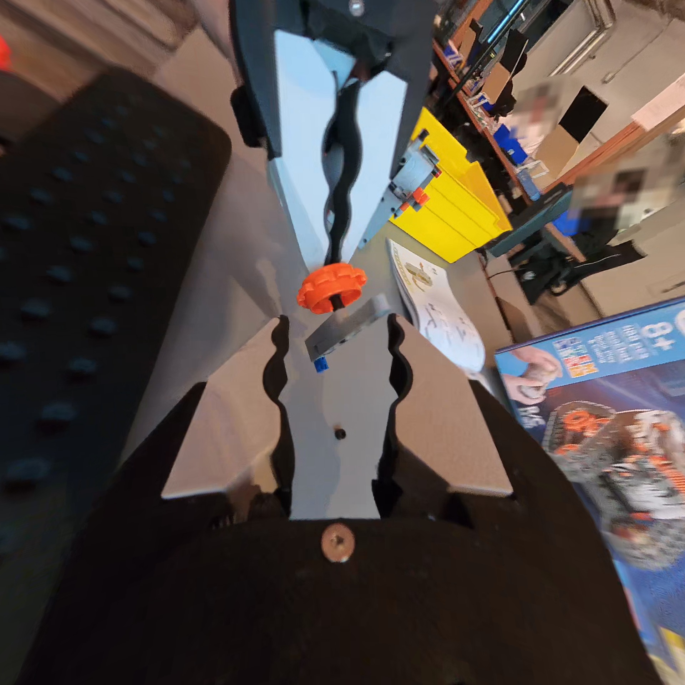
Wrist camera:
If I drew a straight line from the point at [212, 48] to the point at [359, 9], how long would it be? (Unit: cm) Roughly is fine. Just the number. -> 39
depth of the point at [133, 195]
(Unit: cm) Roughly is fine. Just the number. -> 18
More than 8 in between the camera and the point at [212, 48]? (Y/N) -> Y
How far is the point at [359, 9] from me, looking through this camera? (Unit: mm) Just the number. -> 113
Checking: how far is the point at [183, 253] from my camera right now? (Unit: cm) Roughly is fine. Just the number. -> 19
